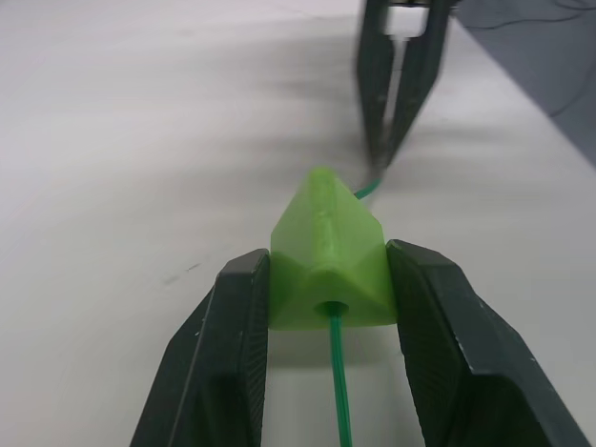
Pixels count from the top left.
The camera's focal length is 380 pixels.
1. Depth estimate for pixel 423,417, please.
7.3 cm
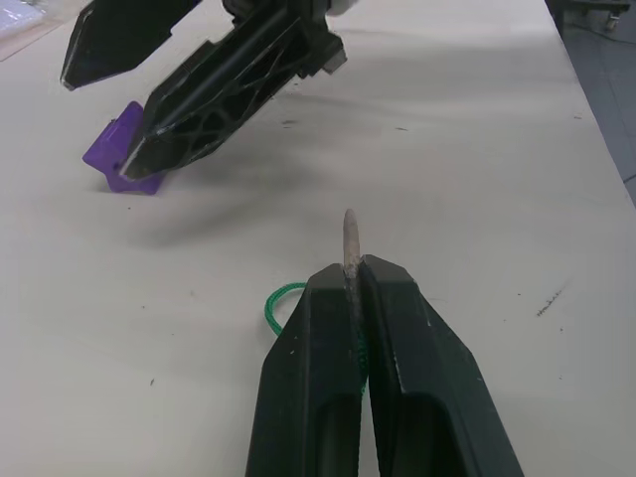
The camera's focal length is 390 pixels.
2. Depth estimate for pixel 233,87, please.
13.4 cm
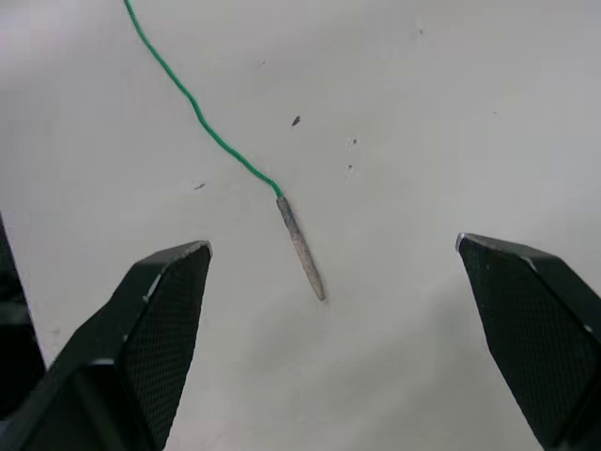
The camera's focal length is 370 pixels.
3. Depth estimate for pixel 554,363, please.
6.5 cm
